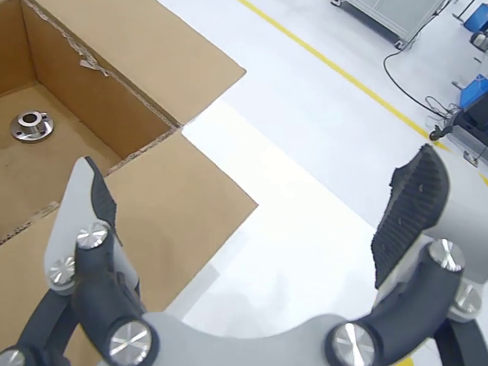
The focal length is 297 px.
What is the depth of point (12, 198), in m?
0.371
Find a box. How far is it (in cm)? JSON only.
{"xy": [74, 31], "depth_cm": 36.5}
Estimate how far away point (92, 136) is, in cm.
46.0
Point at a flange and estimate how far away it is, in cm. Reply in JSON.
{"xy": [31, 128], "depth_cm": 41.8}
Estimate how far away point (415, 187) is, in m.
0.089
